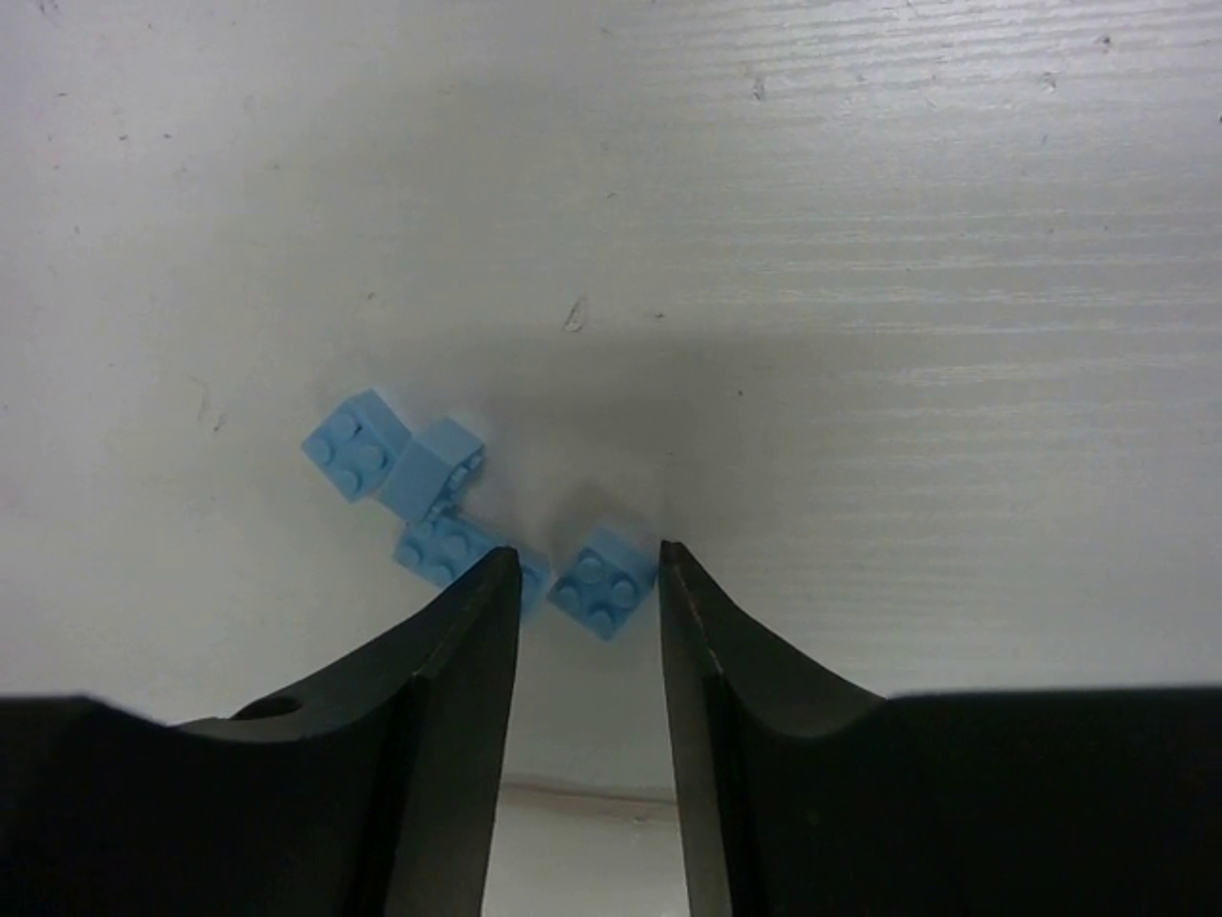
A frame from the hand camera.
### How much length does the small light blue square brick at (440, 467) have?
0.021 m

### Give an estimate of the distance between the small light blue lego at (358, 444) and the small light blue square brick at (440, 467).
0.020 m

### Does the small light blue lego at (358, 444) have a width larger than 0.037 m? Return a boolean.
false

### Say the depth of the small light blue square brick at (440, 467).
0.144 m

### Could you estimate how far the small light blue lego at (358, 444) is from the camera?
0.150 m

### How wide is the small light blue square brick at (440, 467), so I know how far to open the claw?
0.014 m

